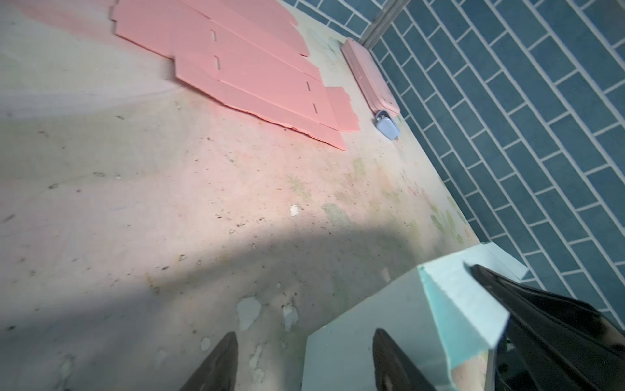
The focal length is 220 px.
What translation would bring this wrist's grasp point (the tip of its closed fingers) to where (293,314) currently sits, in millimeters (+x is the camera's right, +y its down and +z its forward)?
(-8, 25, 84)

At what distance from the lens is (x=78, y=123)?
0.145 meters

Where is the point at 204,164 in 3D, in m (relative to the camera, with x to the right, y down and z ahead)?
(-0.085, -0.039, 0.186)

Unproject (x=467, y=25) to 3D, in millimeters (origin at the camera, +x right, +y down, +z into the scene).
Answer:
(411, -441, 551)

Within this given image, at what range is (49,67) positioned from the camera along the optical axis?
0.148 m

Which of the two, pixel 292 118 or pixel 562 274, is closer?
pixel 292 118

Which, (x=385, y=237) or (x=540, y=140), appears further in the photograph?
(x=540, y=140)

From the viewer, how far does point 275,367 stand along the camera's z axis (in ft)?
0.503

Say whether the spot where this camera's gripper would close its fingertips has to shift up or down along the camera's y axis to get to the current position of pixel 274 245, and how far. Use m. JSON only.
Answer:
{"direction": "up", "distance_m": 0.024}

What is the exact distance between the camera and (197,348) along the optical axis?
0.434ft

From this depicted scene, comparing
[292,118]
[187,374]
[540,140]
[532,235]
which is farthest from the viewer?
[532,235]

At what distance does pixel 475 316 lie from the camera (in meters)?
0.099

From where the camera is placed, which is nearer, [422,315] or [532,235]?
[422,315]

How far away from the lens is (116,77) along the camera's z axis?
0.172 m

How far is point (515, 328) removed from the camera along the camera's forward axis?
119 mm

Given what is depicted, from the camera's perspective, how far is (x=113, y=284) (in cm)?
12.2

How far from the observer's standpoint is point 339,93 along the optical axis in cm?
39.3

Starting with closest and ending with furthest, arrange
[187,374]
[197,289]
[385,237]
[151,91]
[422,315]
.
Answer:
[422,315] → [187,374] → [197,289] → [151,91] → [385,237]

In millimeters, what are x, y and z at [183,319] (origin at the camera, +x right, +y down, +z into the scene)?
(-74, 60, 134)

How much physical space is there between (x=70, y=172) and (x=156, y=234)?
5.8cm

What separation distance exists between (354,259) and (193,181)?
178 mm

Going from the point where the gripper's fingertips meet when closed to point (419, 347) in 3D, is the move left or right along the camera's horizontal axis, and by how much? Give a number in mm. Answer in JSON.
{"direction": "right", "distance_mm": 50}

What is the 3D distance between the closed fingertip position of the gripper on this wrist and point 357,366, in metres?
0.048

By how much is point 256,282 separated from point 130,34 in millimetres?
231

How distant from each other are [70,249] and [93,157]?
2.29 inches

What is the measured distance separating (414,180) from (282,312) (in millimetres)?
417

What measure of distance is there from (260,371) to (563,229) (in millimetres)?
745
